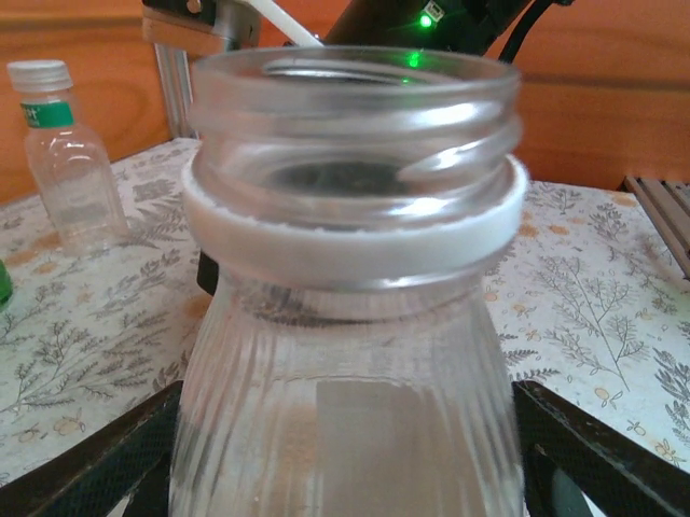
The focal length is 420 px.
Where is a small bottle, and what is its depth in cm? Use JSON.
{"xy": [66, 151], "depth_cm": 34.8}
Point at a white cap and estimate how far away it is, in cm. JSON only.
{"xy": [39, 75], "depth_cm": 32.1}
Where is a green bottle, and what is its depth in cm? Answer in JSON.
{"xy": [5, 284], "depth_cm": 32.1}
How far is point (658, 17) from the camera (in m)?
0.495
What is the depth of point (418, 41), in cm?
15.8
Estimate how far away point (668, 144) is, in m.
0.554
